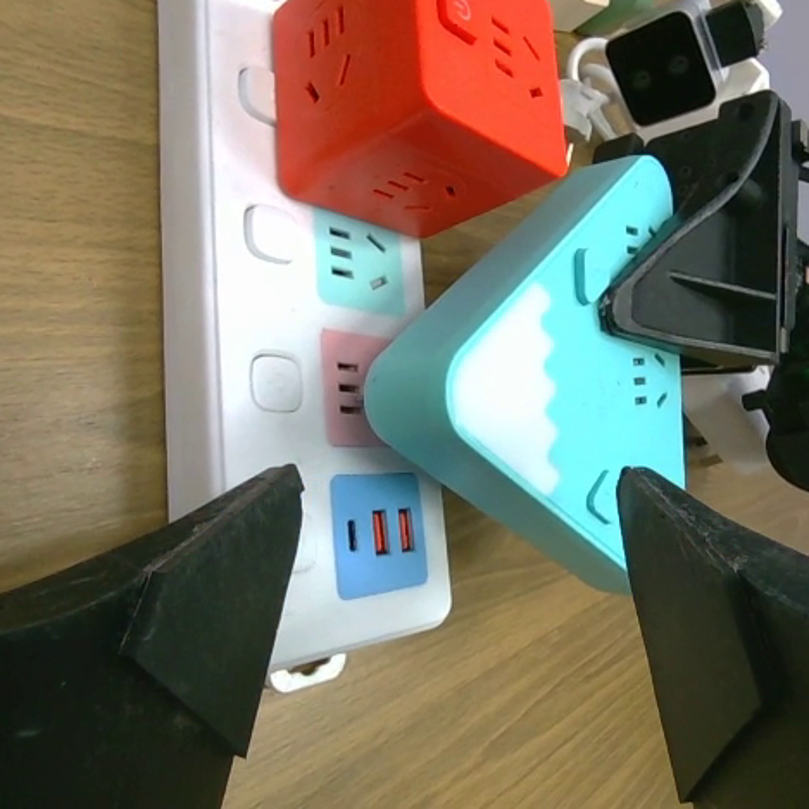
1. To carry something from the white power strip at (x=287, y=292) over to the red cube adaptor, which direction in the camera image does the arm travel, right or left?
right
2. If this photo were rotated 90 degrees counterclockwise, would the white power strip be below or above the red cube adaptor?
below
